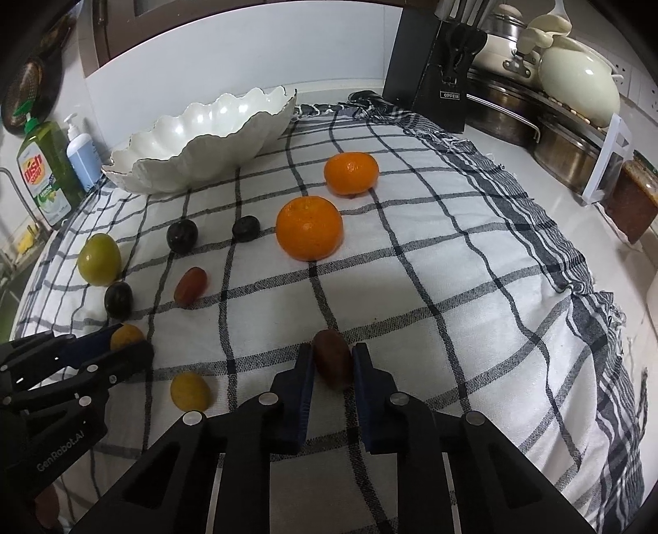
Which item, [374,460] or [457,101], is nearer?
[374,460]

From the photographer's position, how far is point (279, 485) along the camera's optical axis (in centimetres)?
8.9

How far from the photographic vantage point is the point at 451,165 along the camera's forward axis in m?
0.257

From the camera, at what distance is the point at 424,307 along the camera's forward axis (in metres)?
0.145

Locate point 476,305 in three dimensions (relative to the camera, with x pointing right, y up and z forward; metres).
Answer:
(0.091, -0.015, 0.143)

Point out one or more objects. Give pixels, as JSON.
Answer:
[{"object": "knife block", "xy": [432, 66]}]

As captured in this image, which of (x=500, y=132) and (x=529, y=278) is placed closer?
(x=529, y=278)

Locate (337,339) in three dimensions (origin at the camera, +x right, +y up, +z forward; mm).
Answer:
(2, -28, 122)

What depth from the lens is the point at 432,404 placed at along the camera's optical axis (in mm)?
110

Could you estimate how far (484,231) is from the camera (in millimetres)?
184

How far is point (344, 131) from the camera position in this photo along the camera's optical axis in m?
0.322

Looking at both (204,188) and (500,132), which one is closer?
(204,188)

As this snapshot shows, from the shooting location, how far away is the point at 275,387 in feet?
0.281

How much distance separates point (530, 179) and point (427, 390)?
34.3 centimetres

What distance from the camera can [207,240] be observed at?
19.0cm

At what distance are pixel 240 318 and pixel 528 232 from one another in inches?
10.00

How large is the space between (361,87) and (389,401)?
0.534 meters

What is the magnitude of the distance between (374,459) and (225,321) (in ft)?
0.374
